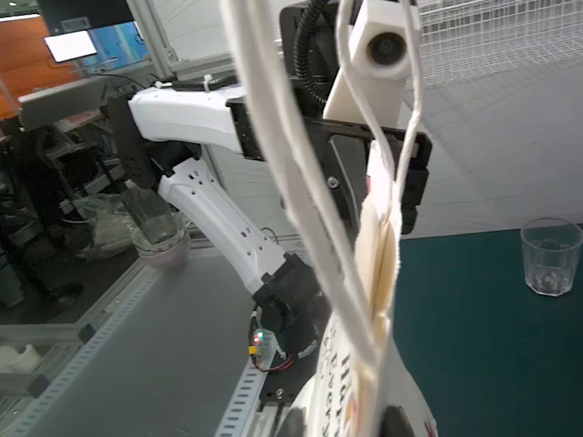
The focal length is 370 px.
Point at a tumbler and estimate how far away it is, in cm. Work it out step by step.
Location: (550, 256)
Endpoints: (537, 293), (556, 219)
Size in the image = √((556 − 537)² + (293 − 219)²) = 76 px
Actual size ≈ 11.5 cm
Depth = focal length × actual size / size in the image = 370 × 11.5 / 76 = 56.0 cm
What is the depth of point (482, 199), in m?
0.732
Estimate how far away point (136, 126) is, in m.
0.474
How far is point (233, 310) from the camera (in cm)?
72.0
